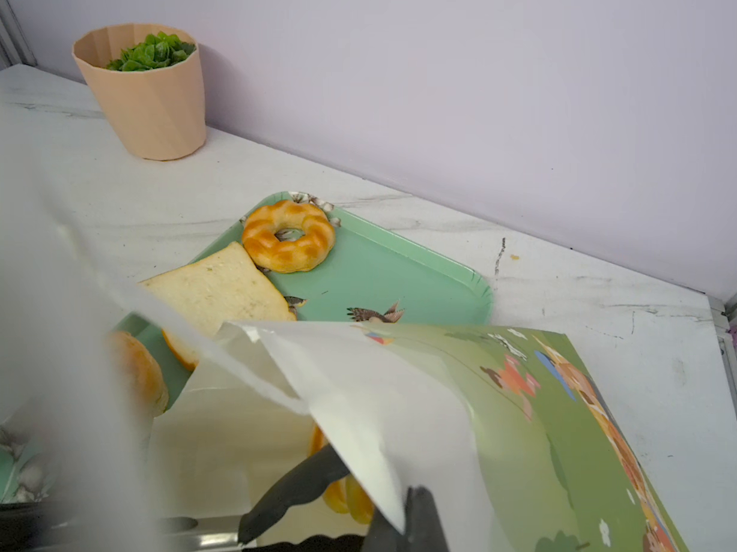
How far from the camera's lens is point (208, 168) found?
58.2 centimetres

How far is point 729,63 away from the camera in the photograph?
373 mm

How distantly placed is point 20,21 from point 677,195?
1.02 metres

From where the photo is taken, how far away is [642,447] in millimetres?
366

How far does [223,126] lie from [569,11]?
1.711 feet

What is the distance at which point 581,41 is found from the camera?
0.41m

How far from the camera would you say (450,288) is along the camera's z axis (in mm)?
471

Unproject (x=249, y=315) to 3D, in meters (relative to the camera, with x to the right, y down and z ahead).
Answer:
(-0.114, 0.036, 0.407)

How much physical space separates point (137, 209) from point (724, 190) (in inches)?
27.68

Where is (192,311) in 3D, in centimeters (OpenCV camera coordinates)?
(-16.5, 3.2, 39.8)

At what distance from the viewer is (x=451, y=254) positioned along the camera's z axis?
510 millimetres

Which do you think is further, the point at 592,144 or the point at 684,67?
the point at 592,144

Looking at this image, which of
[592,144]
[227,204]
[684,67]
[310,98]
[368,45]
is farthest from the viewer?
[310,98]

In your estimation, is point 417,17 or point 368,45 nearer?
point 417,17

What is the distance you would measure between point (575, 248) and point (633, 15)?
273 mm

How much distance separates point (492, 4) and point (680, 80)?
20.9cm

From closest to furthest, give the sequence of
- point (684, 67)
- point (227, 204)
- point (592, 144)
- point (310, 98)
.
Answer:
point (684, 67)
point (592, 144)
point (227, 204)
point (310, 98)

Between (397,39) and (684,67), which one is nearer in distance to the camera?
(684,67)

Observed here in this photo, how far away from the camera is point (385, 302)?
17.73 inches

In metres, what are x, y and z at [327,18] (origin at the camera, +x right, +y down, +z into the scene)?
(-0.048, -0.296, 0.505)

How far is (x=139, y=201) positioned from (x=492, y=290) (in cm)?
45.0

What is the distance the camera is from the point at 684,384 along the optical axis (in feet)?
1.35

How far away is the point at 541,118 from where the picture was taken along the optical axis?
1.559ft
